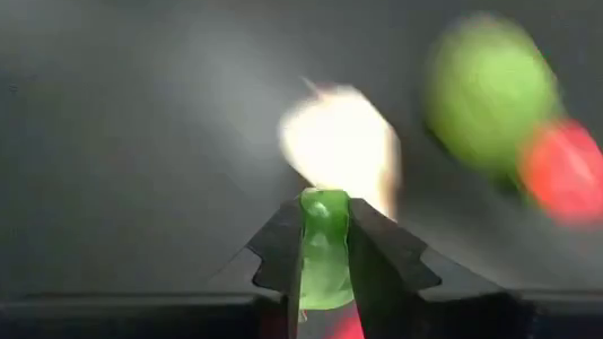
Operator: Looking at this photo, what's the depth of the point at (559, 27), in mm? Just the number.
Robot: 160
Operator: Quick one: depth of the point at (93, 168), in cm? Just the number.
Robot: 22.8
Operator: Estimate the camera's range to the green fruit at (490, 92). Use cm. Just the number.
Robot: 13.2
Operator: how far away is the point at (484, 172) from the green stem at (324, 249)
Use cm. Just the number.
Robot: 10.6
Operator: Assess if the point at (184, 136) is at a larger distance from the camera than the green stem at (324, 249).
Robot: yep
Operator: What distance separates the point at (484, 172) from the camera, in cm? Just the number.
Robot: 17.1
